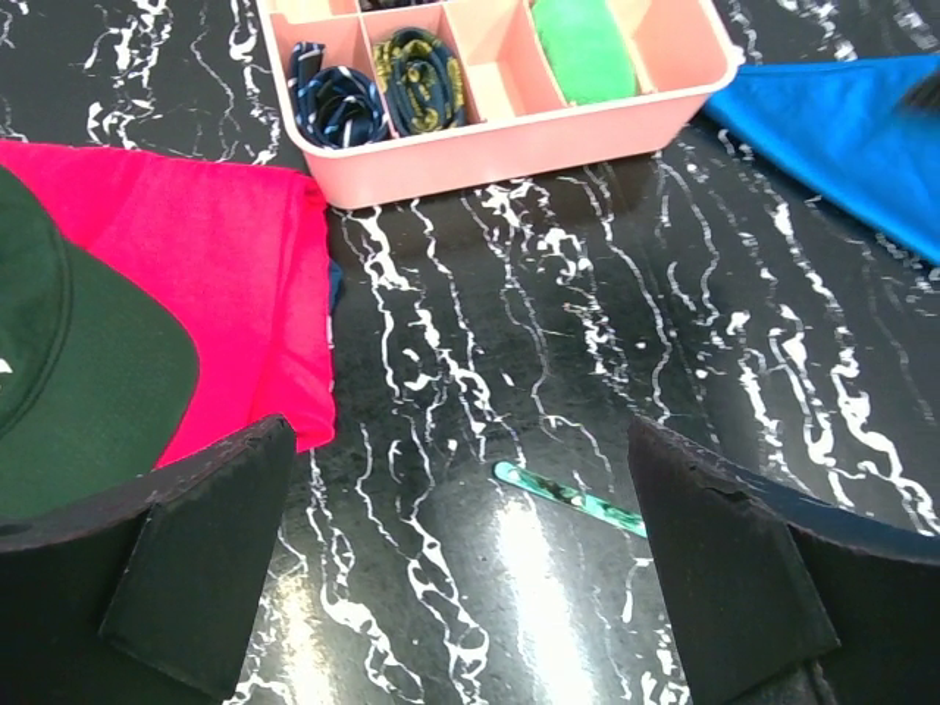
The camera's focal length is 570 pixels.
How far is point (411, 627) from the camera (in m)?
0.351
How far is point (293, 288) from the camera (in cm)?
37.5
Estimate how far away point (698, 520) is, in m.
0.108
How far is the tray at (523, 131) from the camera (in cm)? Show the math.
Actual size ≈ 28.5 cm
Opposite edges: (279, 105), (701, 105)
Size in the image = 701 - 279 = 422 px
Depth = focal length * actual size / size in the image = 570 * 28.5 / 422 = 38.5 cm
